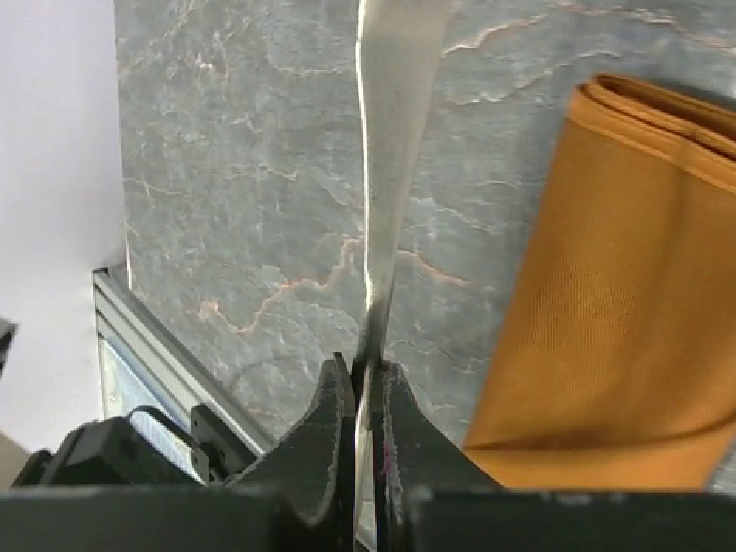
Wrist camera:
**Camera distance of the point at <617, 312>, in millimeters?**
193 millimeters

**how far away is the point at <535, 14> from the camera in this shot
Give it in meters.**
0.210 meters

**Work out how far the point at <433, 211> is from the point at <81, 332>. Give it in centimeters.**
48.5 centimeters

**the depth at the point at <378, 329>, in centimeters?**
14.1 centimeters

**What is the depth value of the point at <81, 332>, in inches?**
24.3 inches

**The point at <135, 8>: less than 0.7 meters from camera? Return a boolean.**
true

